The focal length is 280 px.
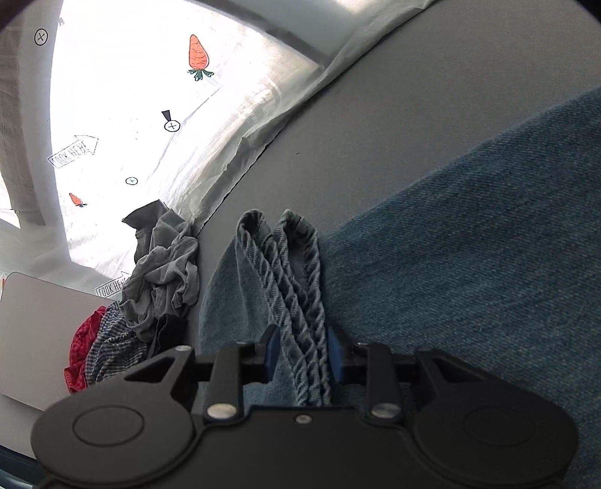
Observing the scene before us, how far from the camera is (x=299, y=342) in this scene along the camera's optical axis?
0.147 m

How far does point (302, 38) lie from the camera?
23.7 centimetres

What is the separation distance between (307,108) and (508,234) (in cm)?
28.0

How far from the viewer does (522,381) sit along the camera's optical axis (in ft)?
0.244

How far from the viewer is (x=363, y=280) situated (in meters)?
0.153

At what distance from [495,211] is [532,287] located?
0.116 feet

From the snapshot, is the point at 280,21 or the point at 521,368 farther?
the point at 280,21

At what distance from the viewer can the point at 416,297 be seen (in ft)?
0.413

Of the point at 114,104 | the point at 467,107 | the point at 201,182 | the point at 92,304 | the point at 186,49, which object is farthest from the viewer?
the point at 92,304

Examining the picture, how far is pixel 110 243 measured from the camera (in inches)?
25.46

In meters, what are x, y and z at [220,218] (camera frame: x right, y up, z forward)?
(-0.147, 0.073, 0.456)

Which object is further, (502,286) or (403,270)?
(403,270)

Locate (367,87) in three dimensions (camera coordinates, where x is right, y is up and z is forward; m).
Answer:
(0.055, 0.158, 0.214)

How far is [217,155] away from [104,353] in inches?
17.12

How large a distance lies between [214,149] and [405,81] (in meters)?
0.348

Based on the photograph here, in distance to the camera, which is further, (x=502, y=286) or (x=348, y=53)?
(x=348, y=53)

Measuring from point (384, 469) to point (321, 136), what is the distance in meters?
0.268

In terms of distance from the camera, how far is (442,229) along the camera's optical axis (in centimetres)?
11.7

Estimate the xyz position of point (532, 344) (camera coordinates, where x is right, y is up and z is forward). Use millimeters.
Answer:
(84, -31, 76)

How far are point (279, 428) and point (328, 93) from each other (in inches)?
12.29

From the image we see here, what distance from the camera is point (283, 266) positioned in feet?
0.548

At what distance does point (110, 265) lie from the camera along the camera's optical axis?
67.1 cm

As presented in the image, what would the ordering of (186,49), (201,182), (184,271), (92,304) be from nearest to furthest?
(186,49), (184,271), (201,182), (92,304)
